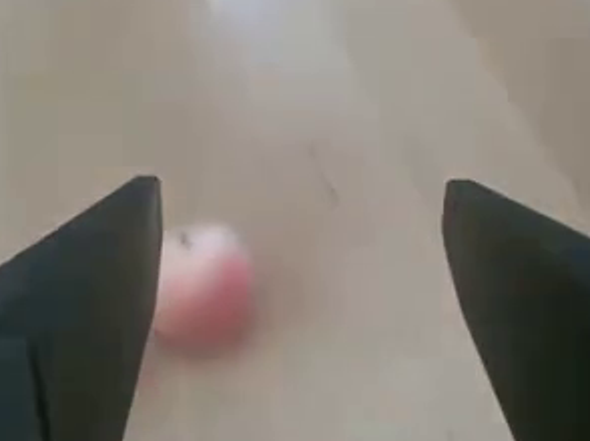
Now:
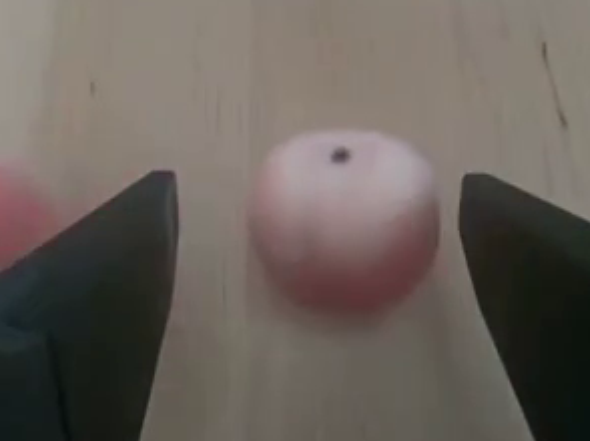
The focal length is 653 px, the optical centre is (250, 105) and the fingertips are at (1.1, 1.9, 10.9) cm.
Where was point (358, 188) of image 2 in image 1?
[197, 260]
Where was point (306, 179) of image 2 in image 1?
[169, 261]
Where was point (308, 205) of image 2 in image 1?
[171, 278]
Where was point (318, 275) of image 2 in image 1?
[182, 331]
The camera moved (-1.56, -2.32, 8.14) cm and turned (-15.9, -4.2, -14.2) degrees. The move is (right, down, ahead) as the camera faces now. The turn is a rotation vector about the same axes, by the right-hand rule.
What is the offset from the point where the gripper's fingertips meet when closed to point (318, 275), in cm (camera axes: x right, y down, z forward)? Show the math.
Same point in image 1: (182, 331)
Lens distortion: small
With the camera's turn undone = (182, 331) rotated by (15.9, 4.2, 14.2) degrees = (204, 126)
Parallax in y = 126 − 275 = -149 px
Pixels from centre = 126 − 105 = 21 px
Depth = (focal length × move down − pixels from centre × move ahead) / parallax = (653 × (-2.32) − 21 × 8.14) / (-149) = (-1514.96 − 170.94) / (-149) = -1685.9 / (-149) = 11.3 cm
Right of the camera = (x − centre x) × depth / focal length = (318 − 250) × 11.3 / 653 = 1.2 cm
Down from the camera = (y − centre y) × depth / focal length = (275 − 105) × 11.3 / 653 = 2.9 cm
Offset = (right, down, depth) − fingertips = (1.2, 2.9, 11.3) − (1.1, 1.9, 10.9) = (0.1, 1.0, 0.4) cm
Between the fingers? maybe
